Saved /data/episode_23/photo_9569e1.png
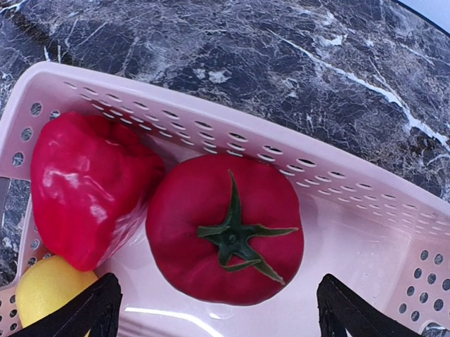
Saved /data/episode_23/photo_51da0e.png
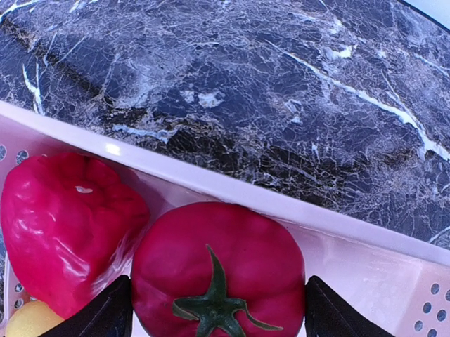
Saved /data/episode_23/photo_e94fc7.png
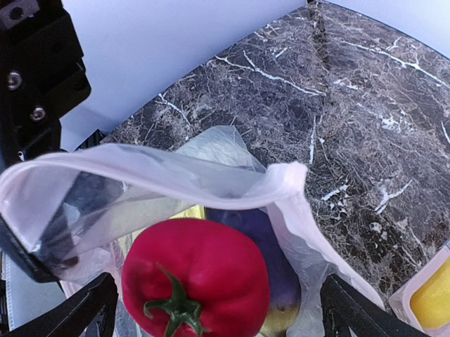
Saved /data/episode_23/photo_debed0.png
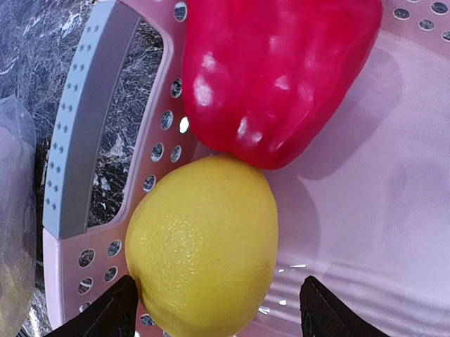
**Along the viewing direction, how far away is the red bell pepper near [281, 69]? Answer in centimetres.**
The red bell pepper near [281, 69] sits 6.5 cm from the camera.

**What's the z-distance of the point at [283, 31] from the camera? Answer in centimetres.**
From the viewpoint of this photo, the point at [283, 31] is 6.1 cm away.

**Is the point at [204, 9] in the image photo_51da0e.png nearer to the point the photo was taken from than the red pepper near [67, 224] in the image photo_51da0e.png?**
Nope.

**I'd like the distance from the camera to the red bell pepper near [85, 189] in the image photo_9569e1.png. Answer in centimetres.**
Relative to the camera, the red bell pepper near [85, 189] in the image photo_9569e1.png sits at a depth of 10.0 cm.

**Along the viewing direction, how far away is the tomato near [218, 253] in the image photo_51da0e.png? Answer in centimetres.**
The tomato near [218, 253] in the image photo_51da0e.png lies at roughly 8.3 cm from the camera.

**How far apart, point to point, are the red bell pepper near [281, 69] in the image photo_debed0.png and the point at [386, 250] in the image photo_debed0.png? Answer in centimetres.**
As the crow flies, the red bell pepper near [281, 69] in the image photo_debed0.png to the point at [386, 250] in the image photo_debed0.png is 11.1 cm.

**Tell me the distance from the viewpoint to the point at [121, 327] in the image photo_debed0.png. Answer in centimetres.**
The scene depth at the point at [121, 327] in the image photo_debed0.png is 7.5 cm.

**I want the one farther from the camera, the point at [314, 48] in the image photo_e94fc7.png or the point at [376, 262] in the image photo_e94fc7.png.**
Measured from the camera, the farther of the point at [314, 48] in the image photo_e94fc7.png and the point at [376, 262] in the image photo_e94fc7.png is the point at [314, 48] in the image photo_e94fc7.png.

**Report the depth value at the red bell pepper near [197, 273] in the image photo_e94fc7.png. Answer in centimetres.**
The red bell pepper near [197, 273] in the image photo_e94fc7.png appears at a camera distance of 9.9 cm.

